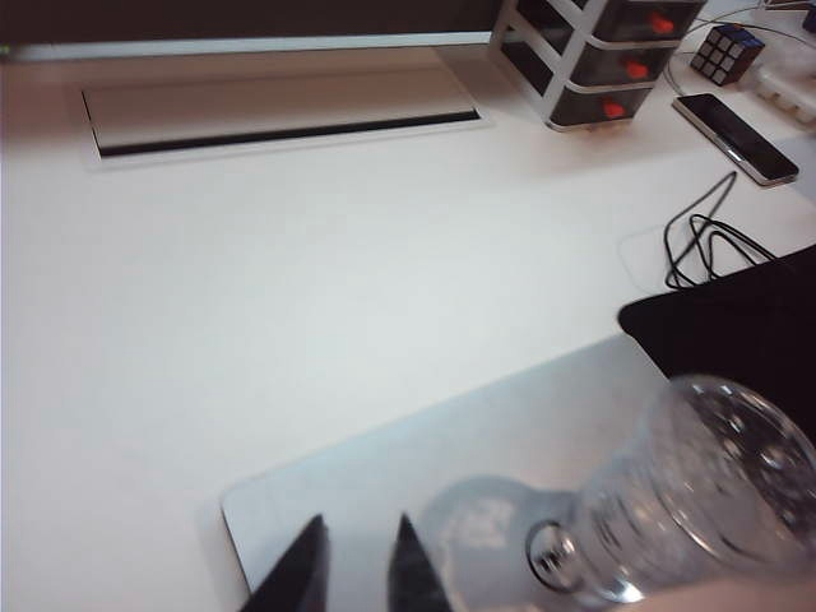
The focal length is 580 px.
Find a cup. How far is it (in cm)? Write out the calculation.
Location: (696, 497)
Edges: (653, 403), (684, 584)
Span in pixels = sqrt((684 - 653)^2 + (584 - 403)^2) = 184 px
Actual span ≈ 8.2 cm
Distance from the camera = focal length * actual span / span in pixels = 580 * 8.2 / 184 = 25.8 cm
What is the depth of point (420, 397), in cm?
39.9
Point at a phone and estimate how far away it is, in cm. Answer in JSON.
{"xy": [738, 121], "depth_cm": 74.0}
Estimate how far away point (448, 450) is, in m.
0.36
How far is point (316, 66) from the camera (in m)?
0.60
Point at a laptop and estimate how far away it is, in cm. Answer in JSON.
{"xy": [510, 434], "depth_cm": 37.6}
